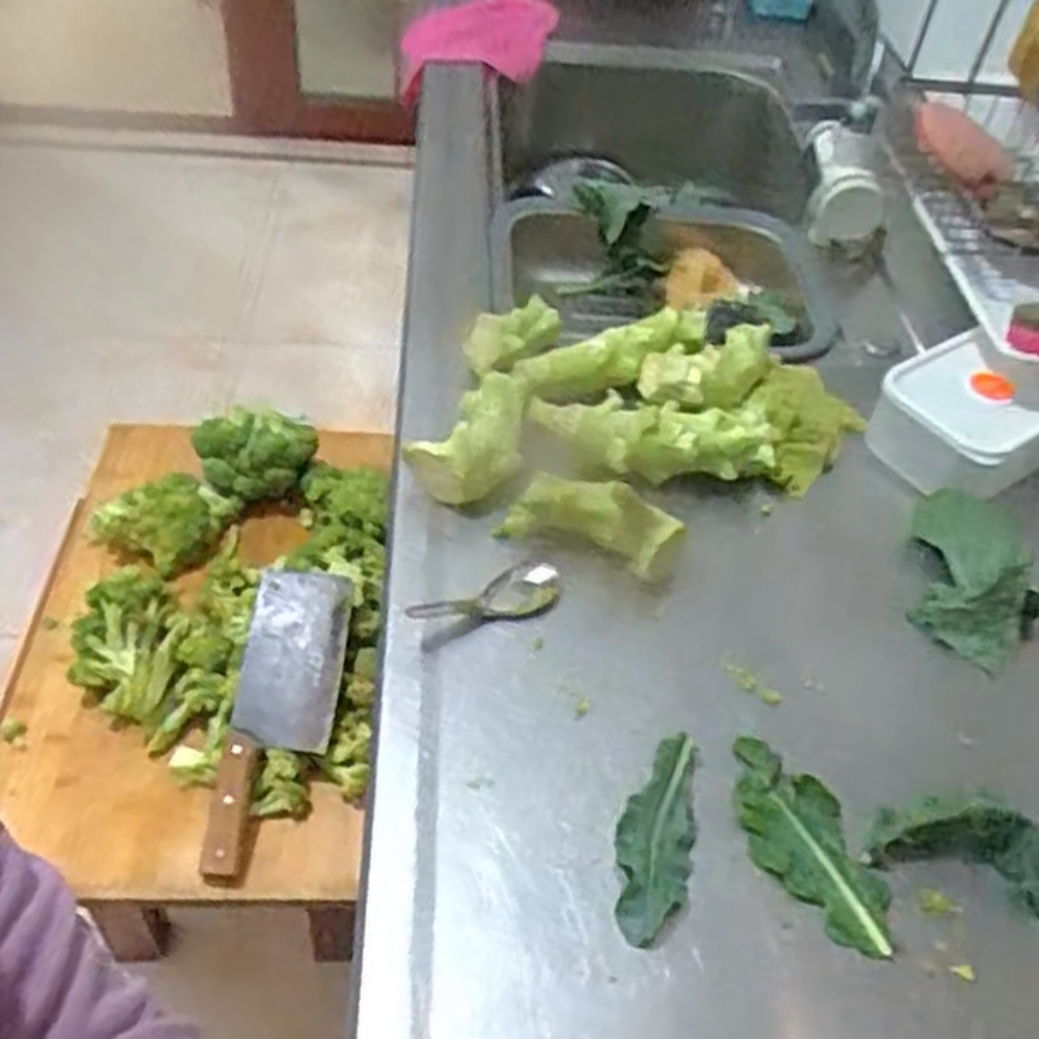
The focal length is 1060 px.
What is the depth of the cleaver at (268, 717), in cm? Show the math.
Edges: (304, 572), (236, 883)
Actual span ≈ 28.5 cm
Span in pixels = sqrt((304 - 236)^2 + (883 - 572)^2) = 318 px
Depth = focal length * actual span / span in pixels = 1060 * 28.5 / 318 = 95.0 cm
